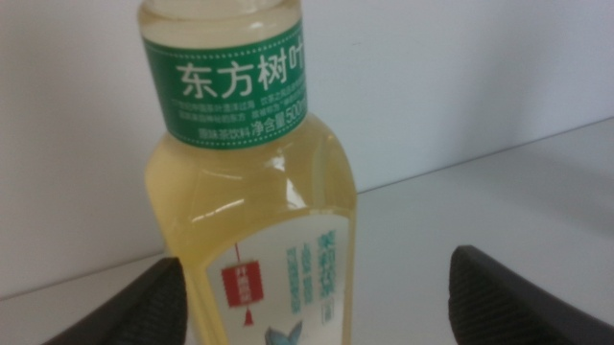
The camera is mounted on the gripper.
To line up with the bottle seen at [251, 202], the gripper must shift left.
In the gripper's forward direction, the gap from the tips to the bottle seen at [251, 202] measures 13.3 cm.
